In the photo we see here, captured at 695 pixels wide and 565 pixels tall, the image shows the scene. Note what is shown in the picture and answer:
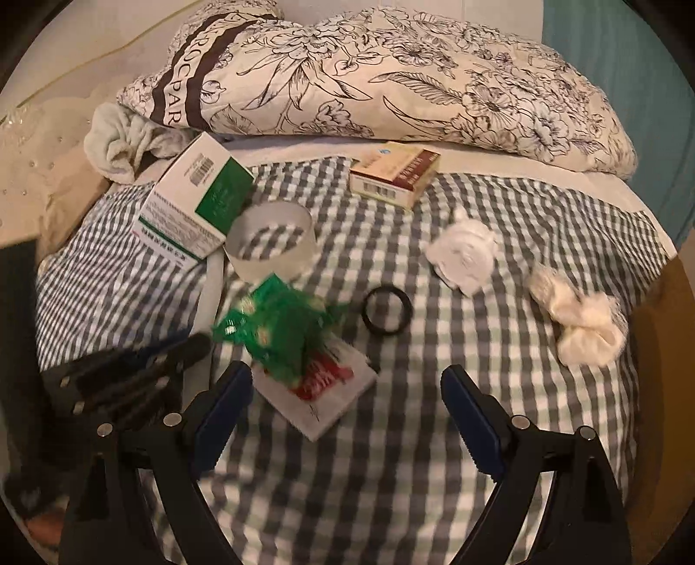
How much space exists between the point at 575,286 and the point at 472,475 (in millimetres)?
192

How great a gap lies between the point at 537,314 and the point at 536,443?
0.151m

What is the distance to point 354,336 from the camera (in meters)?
0.177

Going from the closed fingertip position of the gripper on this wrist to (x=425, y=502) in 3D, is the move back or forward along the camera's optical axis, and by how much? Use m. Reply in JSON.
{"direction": "back", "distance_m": 0.022}

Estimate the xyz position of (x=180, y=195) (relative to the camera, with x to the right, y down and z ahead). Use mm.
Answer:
(-123, -71, 161)

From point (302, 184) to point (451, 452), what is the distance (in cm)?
29.2

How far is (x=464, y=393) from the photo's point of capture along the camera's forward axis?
0.286 feet

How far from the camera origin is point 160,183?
0.487 ft

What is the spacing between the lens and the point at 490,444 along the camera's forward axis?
6.4cm

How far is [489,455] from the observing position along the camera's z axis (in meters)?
0.063

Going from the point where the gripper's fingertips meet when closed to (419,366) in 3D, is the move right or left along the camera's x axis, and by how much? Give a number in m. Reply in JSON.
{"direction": "right", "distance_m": 0.044}

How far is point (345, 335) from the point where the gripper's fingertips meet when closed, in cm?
4.8

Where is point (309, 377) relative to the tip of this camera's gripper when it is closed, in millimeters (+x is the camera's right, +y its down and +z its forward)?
(-24, 14, 25)

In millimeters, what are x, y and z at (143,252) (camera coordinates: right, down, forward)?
(-230, -45, 237)

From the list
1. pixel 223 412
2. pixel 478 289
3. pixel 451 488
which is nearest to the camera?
pixel 223 412

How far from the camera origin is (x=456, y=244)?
0.172m

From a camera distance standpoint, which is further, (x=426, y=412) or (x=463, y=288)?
(x=463, y=288)

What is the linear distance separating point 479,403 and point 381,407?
76 mm

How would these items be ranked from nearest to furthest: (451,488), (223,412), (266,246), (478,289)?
(223,412) → (451,488) → (478,289) → (266,246)

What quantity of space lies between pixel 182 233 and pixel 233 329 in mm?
92

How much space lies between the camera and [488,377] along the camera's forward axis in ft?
0.489

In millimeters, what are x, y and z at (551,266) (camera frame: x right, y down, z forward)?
(191, -24, 198)

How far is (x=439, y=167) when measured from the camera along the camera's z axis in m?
0.310

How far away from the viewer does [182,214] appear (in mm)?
167

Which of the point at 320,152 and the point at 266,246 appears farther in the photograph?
the point at 320,152

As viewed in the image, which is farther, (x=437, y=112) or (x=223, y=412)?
(x=437, y=112)

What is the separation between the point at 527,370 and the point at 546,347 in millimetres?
28
